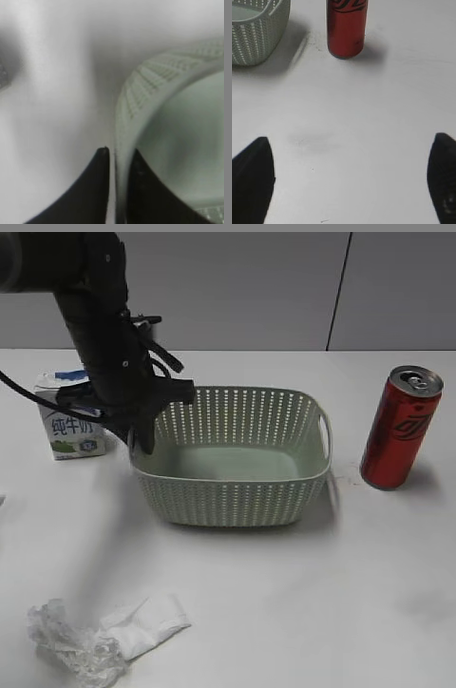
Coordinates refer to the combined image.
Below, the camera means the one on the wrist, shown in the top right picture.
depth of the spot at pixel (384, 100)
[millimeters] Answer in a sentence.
The spot at pixel (384, 100) appears at a camera distance of 396 mm.

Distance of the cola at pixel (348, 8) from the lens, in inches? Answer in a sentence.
Seen from the camera, the cola at pixel (348, 8) lies at a depth of 14.7 in.

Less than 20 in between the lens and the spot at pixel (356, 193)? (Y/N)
Y

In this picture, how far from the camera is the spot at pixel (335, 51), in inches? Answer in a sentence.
The spot at pixel (335, 51) lies at roughly 17.1 in from the camera.

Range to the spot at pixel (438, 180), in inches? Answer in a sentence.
The spot at pixel (438, 180) lies at roughly 4.3 in from the camera.

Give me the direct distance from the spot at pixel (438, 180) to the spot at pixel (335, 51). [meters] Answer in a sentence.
The distance separating the spot at pixel (438, 180) and the spot at pixel (335, 51) is roughly 0.347 m.

